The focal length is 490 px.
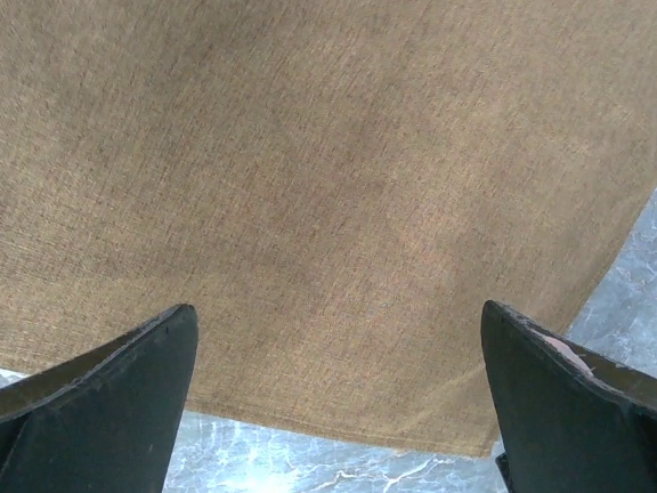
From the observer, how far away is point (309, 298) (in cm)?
27.4

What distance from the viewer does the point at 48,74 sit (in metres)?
0.194

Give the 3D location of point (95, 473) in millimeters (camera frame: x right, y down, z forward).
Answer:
(-42, 41, 89)

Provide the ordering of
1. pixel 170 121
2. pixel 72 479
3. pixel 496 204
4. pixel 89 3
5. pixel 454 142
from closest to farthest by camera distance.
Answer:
1. pixel 72 479
2. pixel 89 3
3. pixel 170 121
4. pixel 454 142
5. pixel 496 204

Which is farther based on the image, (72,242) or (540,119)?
(540,119)

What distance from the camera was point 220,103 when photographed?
22.2 centimetres

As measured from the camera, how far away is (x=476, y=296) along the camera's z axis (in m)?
0.324

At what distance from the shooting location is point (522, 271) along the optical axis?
33.3 cm

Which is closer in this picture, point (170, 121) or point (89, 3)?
point (89, 3)

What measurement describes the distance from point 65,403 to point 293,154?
18.0 centimetres

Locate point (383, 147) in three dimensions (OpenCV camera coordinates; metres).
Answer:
(0.029, -0.052, 0.261)

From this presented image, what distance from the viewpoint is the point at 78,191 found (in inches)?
8.34

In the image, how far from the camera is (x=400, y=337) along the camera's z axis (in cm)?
31.1

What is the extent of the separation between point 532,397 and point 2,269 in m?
0.210

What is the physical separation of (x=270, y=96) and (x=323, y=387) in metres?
0.171

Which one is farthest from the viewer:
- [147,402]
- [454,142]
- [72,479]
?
[454,142]

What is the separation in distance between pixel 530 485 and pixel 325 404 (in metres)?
0.205

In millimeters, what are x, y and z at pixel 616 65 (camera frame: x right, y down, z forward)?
(183, -115, 306)

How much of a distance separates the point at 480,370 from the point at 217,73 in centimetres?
26.3

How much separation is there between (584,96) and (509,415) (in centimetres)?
25.5

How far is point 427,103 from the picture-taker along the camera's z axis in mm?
263

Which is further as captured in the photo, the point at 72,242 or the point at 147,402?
the point at 72,242

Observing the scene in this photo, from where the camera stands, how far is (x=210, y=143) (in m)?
0.226
